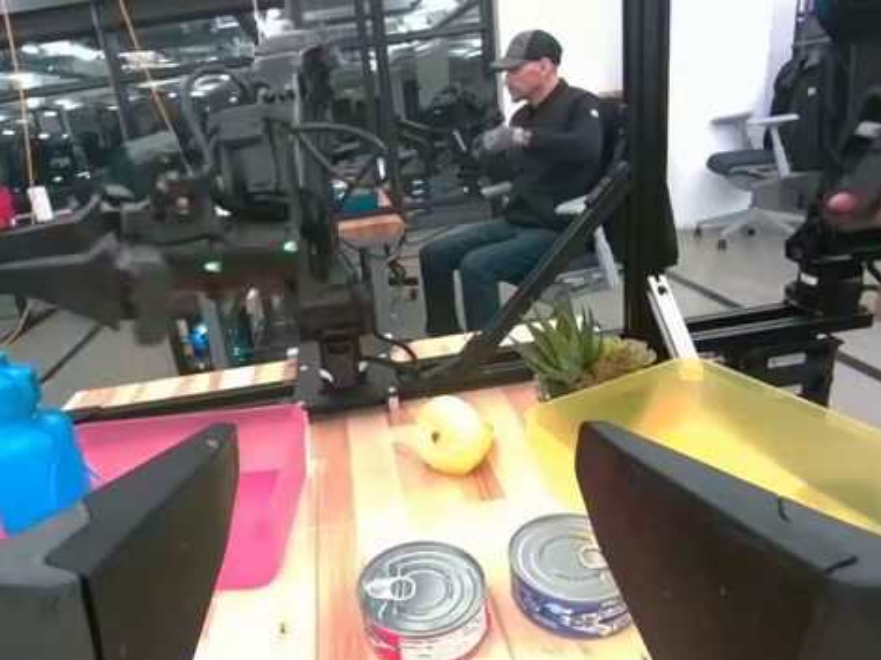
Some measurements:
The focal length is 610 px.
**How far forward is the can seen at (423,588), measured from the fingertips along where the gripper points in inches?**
9 in

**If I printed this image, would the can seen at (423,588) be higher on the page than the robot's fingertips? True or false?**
false

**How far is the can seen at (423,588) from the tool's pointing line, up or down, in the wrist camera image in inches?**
down: 9 in

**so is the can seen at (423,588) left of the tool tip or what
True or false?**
false

